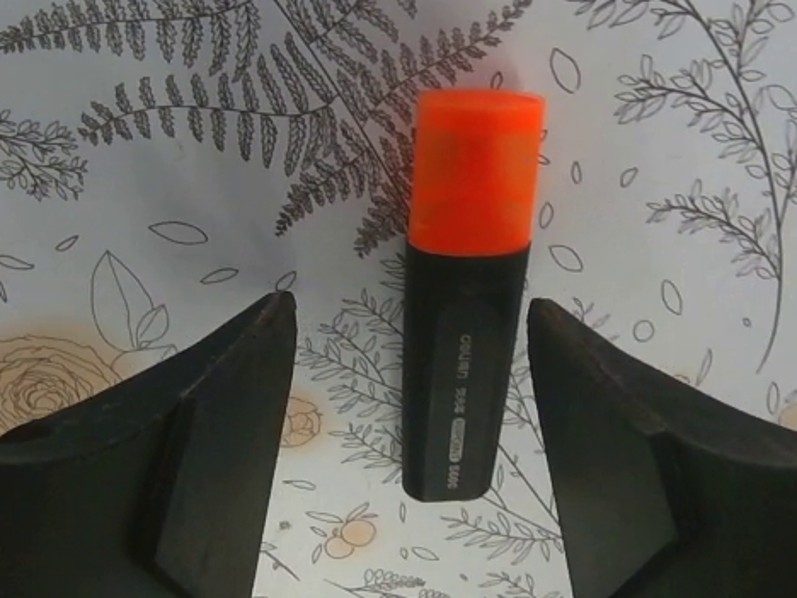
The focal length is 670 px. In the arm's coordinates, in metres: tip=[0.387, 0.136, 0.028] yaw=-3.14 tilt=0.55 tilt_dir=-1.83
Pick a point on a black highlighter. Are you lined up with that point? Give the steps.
Black highlighter: at (464, 380)
Where the gripper would land: (409, 313)
Error right in the image ~ 0.013 m
Error up in the image ~ -0.017 m
Image right, in the arm's axes = (cos(yaw), sin(yaw)) = (cos(-3.14), sin(-3.14)) = (-1.000, -0.002)
Image up, in the arm's axes = (-sin(yaw), cos(yaw)) = (0.002, -1.000)
Move = error right * image right + error up * image up = 0.013 * (-1.000, -0.002) + (-0.017) * (0.002, -1.000) = (-0.013, 0.017) m
New position = tip + move = (0.387, 0.136) + (-0.013, 0.017) = (0.374, 0.153) m
Distance to move = sqrt((-0.013)**2 + 0.017**2) = 0.021 m
Lined up (within 0.02 m)? 0.021 >= 0.02, so no
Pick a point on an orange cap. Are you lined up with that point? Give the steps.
Orange cap: at (475, 167)
Where the gripper would land: (409, 313)
Error right in the image ~ 0.013 m
Error up in the image ~ 0.035 m
Image right, in the arm's axes = (cos(yaw), sin(yaw)) = (cos(-3.14), sin(-3.14)) = (-1.000, -0.002)
Image up, in the arm's axes = (-sin(yaw), cos(yaw)) = (0.002, -1.000)
Move = error right * image right + error up * image up = 0.013 * (-1.000, -0.002) + 0.035 * (0.002, -1.000) = (-0.013, -0.035) m
New position = tip + move = (0.387, 0.136) + (-0.013, -0.035) = (0.374, 0.101) m
Distance to move = sqrt((-0.013)**2 + (-0.035)**2) = 0.037 m
Lined up (within 0.02 m)? 0.037 >= 0.02, so no
